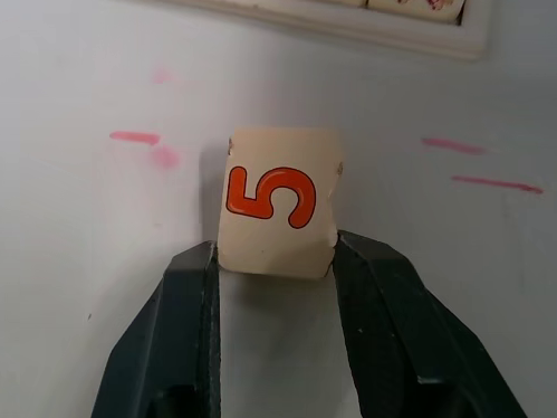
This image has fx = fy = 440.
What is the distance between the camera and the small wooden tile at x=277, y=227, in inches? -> about 3.9 inches
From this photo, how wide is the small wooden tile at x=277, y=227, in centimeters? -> about 2.4 centimeters
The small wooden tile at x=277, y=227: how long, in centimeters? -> about 3.4 centimeters
